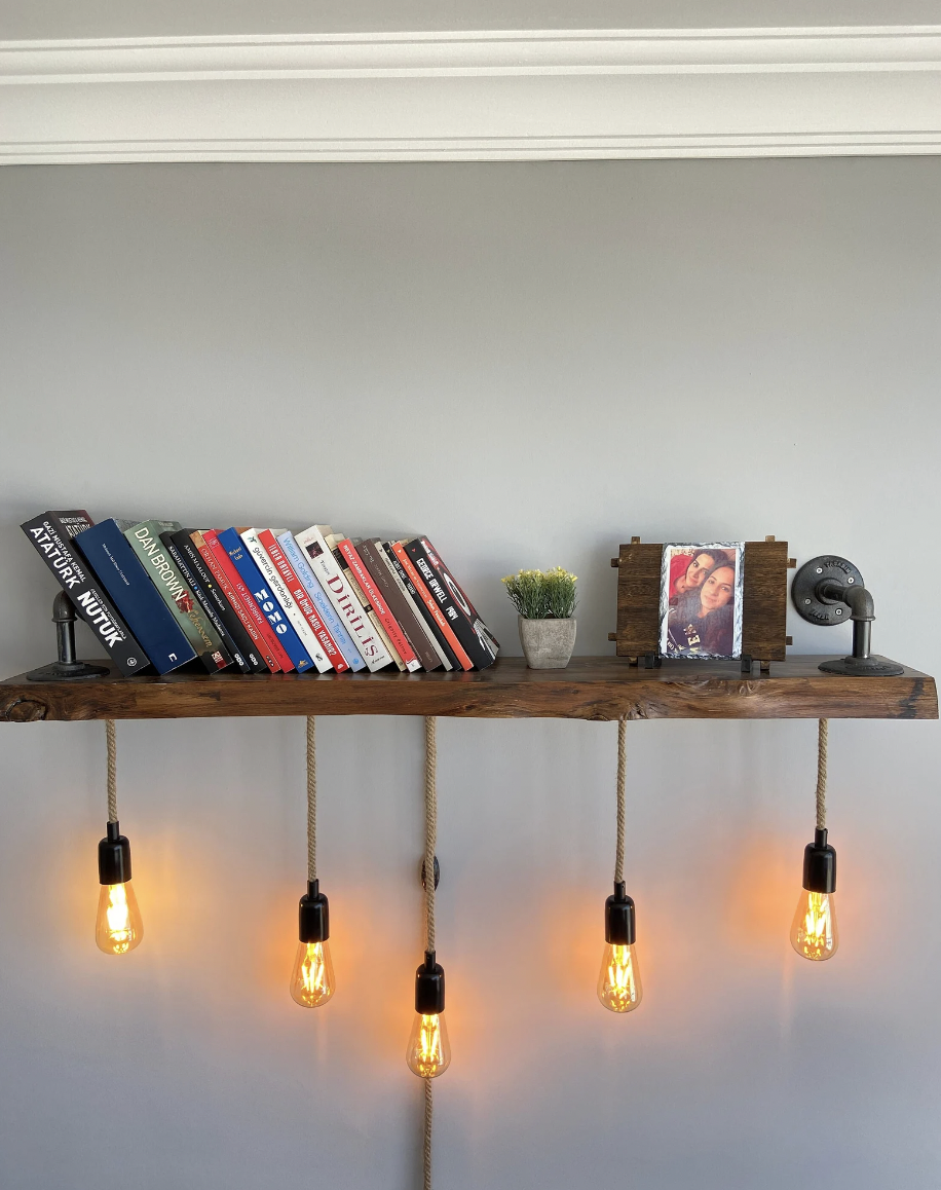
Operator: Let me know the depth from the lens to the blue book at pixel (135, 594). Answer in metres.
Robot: 1.34 m, roughly.
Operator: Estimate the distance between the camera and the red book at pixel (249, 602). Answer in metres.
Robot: Depth: 1.36 m.
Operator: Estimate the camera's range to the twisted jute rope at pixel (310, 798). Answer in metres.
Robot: That's 1.43 m.
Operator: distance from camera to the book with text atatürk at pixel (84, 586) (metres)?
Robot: It's roughly 1.34 m from the lens.
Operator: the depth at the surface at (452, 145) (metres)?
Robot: Looks like 1.43 m.
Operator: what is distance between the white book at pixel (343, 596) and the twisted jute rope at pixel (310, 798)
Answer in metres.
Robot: It comes to 0.29 m.
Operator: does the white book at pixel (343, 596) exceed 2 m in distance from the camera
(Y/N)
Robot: N
